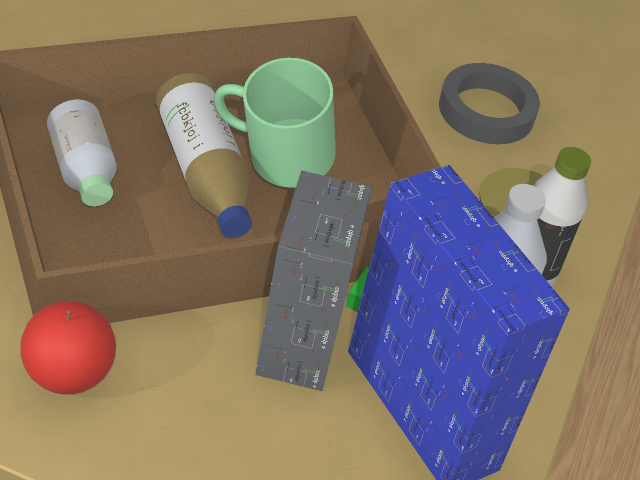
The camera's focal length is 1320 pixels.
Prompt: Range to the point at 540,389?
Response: 120.3 cm

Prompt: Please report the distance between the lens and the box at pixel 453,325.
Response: 102.1 cm

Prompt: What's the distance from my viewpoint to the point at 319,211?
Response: 107.9 cm

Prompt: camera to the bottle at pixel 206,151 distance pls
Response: 126.6 cm

